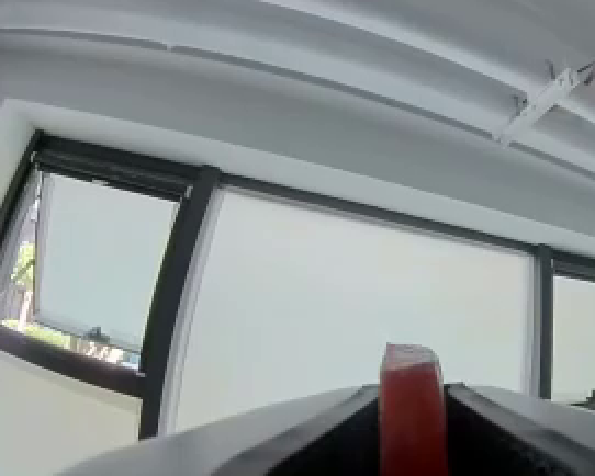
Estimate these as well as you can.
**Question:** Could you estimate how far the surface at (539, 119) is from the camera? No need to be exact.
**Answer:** 0.84 m

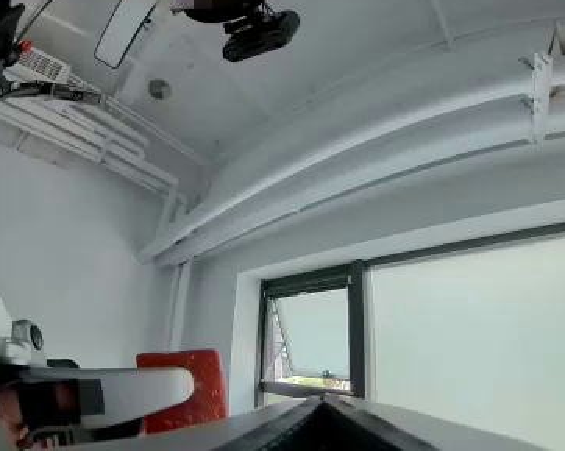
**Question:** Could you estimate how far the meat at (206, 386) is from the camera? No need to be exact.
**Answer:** 0.14 m

